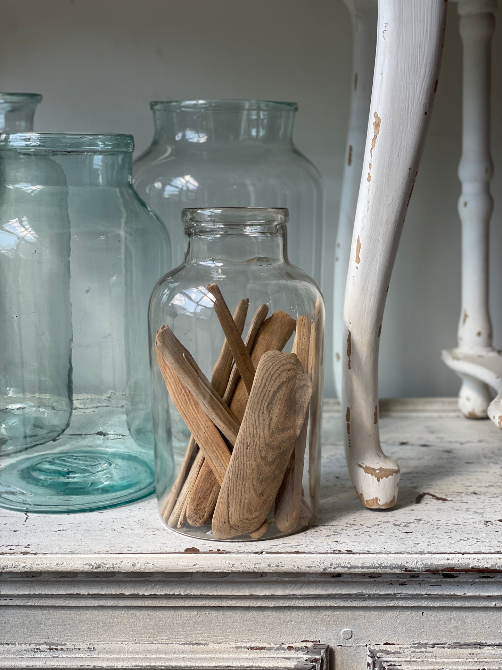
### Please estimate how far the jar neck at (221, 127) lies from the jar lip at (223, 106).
Roughly 2.3 cm.

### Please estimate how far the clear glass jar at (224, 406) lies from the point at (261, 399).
Roughly 4.9 cm.

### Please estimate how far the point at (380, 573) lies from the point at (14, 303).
Roughly 40.7 cm.

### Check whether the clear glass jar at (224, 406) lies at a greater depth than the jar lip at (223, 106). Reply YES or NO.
NO.

